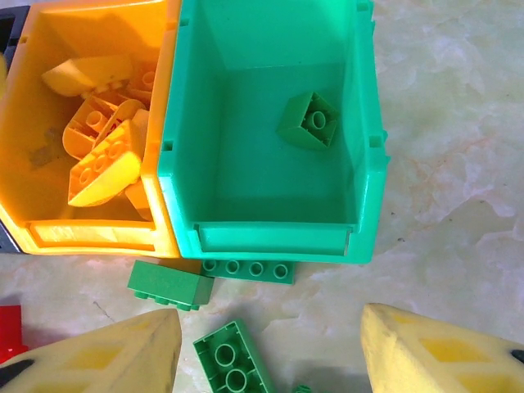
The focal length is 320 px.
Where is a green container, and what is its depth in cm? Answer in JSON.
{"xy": [254, 191], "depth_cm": 24.5}
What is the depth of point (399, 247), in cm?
22.0
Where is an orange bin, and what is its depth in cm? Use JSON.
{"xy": [64, 30], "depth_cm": 24.1}
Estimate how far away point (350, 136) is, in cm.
20.2
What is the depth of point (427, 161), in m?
0.234
